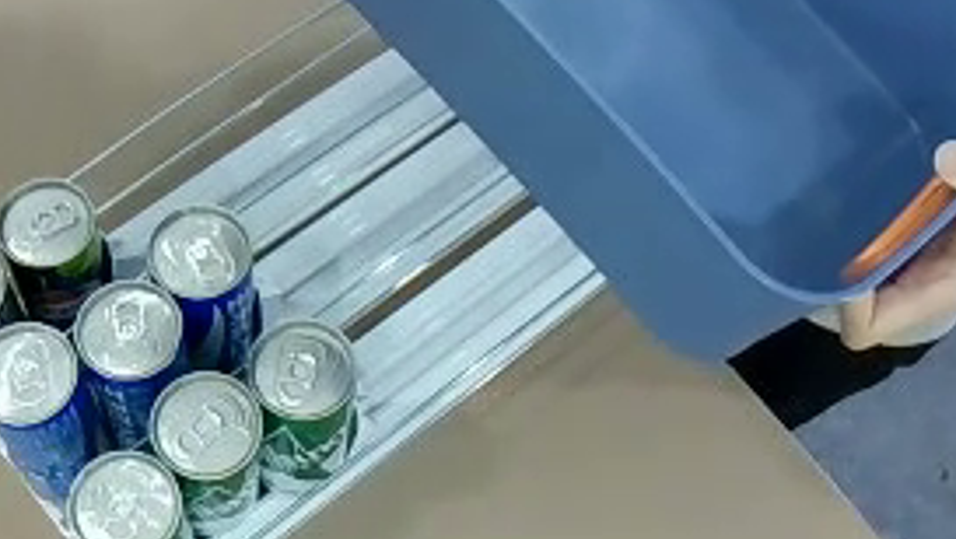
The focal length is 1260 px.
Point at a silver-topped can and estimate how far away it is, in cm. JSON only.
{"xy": [208, 414], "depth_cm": 57.8}
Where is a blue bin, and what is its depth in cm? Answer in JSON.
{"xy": [691, 19], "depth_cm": 53.6}
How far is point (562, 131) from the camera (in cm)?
45.5
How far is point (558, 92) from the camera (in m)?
0.436
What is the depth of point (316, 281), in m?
0.749
